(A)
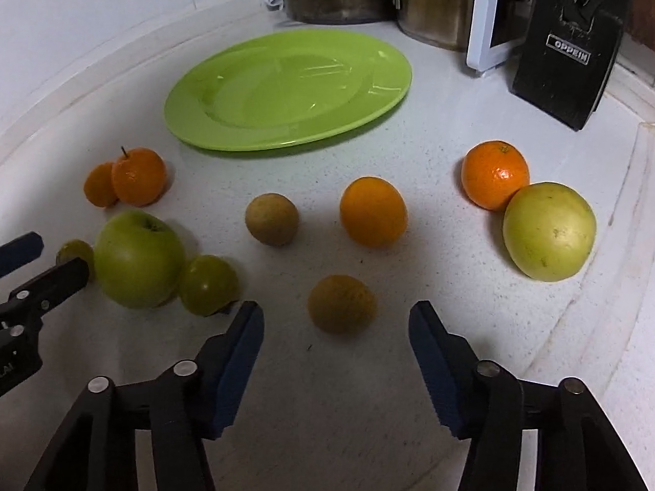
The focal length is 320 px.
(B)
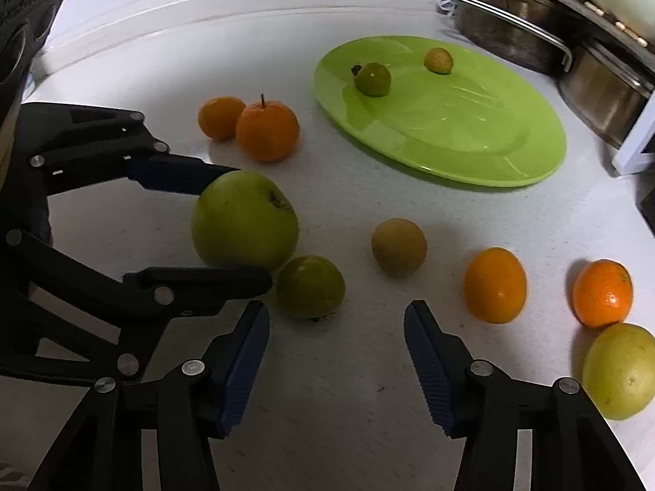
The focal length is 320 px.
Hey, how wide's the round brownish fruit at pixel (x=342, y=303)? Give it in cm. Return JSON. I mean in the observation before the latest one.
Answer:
{"estimate_cm": 2.7}
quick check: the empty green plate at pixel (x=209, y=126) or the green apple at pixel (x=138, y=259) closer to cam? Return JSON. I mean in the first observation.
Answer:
{"estimate": "green apple"}
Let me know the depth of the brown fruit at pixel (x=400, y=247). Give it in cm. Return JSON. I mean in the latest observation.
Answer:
{"estimate_cm": 14.1}
